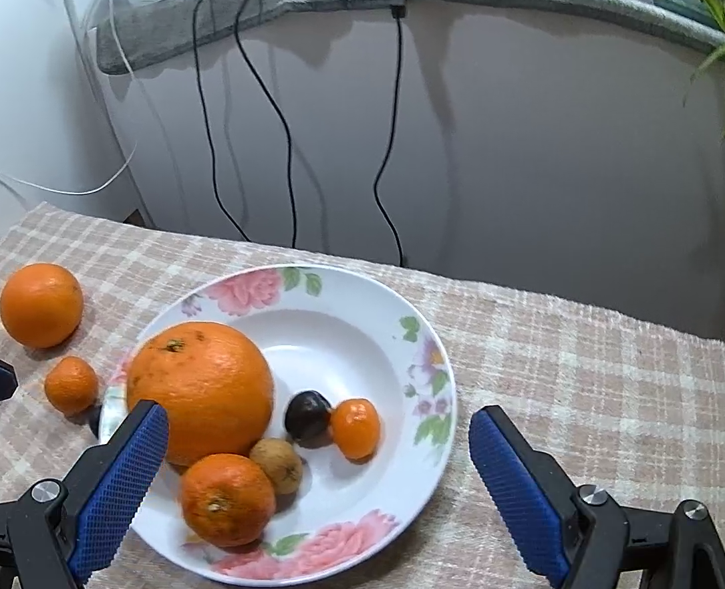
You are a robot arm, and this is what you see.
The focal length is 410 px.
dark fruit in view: Yes
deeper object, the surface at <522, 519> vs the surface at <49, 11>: surface at <49, 11>
